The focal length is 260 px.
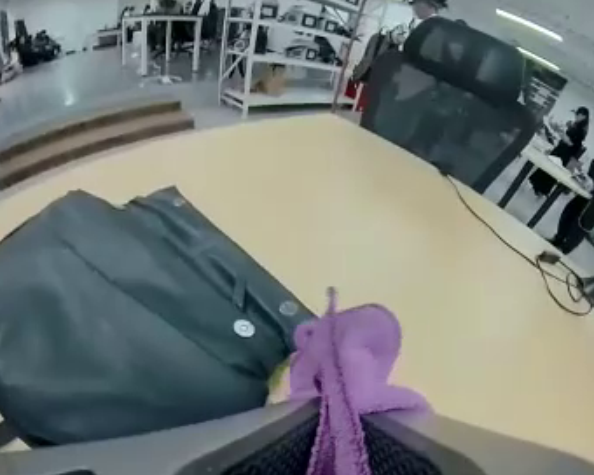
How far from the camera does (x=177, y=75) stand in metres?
3.33

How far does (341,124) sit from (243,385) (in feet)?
2.57

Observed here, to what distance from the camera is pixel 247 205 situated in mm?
411

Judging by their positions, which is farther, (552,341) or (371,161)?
(371,161)

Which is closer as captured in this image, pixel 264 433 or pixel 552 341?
pixel 264 433

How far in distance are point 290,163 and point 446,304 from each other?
0.39 meters

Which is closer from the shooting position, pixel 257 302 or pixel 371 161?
pixel 257 302

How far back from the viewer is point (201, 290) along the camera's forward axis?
0.24 m

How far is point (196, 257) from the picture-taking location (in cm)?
28.7

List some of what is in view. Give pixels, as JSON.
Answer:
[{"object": "backpack", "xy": [121, 316]}, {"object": "cloth", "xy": [338, 423]}]

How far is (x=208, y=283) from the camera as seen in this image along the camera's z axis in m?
0.25

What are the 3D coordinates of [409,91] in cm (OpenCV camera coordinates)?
(32.4, -45.4, 72.3)

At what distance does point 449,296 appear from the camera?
0.32 meters

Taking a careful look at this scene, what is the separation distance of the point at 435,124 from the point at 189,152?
66.6cm

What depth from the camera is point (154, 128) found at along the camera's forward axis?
2.34 m

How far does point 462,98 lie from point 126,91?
350.6cm

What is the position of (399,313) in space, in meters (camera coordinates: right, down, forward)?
(0.121, 0.090, 0.291)

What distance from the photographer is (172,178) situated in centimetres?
43.9
